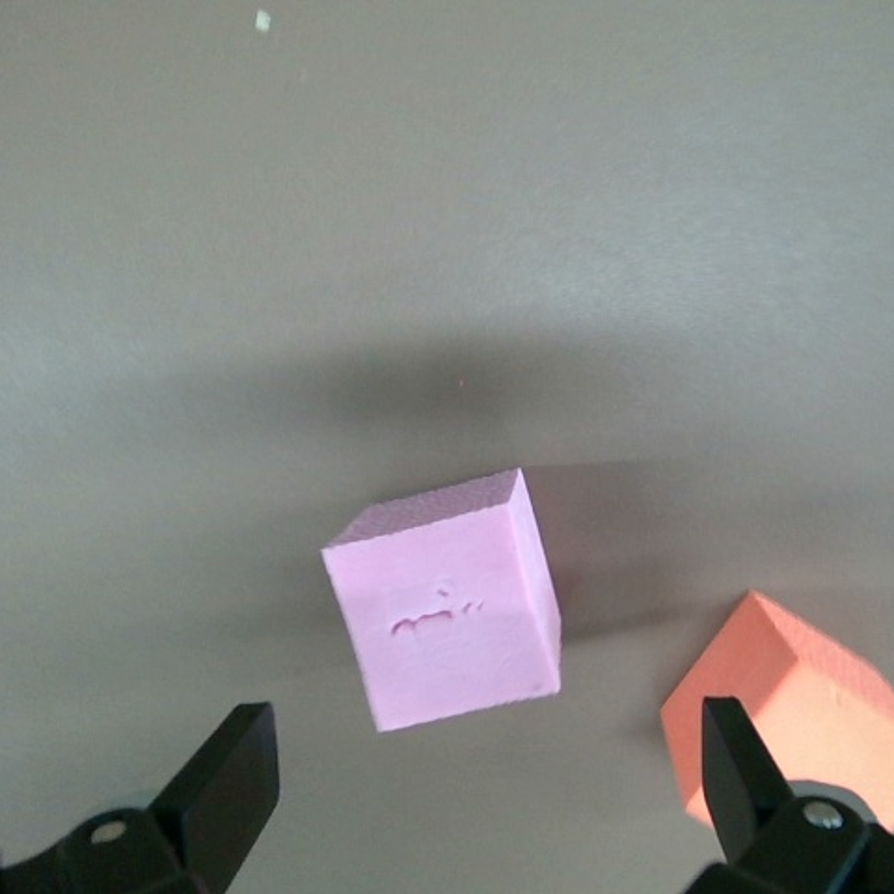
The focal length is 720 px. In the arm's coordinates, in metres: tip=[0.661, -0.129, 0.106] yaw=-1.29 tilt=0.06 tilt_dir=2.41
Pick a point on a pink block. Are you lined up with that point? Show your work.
Pink block: pixel (440, 572)
Where the gripper would land: (509, 618)
Gap right in the image ≈ -0.021 m
Gap up in the image ≈ 0.014 m
Image right, in the arm's axes = (cos(yaw), sin(yaw)) = (cos(-1.29), sin(-1.29)) = (0.277, -0.961)
Image up, in the arm's axes = (-sin(yaw), cos(yaw)) = (0.961, 0.277)
Move = gap right · image right + gap up · image up = -0.021 · (0.277, -0.961) + 0.014 · (0.961, 0.277) = (0.008, 0.024) m
Target = tip + move = (0.661, -0.129) + (0.008, 0.024) = (0.669, -0.105) m
Distance to move = √(0.008² + 0.024²) = 0.025 m
Lined up (within 0.02 m)? 0.025 ≥ 0.02, so no
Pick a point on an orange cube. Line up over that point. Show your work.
Orange cube: pixel (833, 721)
Where the gripper would land: (509, 618)
Gap right in the image ≈ 0.099 m
Gap up in the image ≈ -0.033 m
Image right, in the arm's axes = (cos(yaw), sin(yaw)) = (cos(-1.29), sin(-1.29)) = (0.277, -0.961)
Image up, in the arm's axes = (-sin(yaw), cos(yaw)) = (0.961, 0.277)
Move = gap right · image right + gap up · image up = 0.099 · (0.277, -0.961) + (-0.033) · (0.961, 0.277) = (-0.004, -0.104) m
Target = tip + move = (0.661, -0.129) + (-0.004, -0.104) = (0.657, -0.233) m
Distance to move = √((-0.004)² + (-0.104)²) = 0.104 m
Lined up already (within 0.02 m)? 0.104 ≥ 0.02, so no
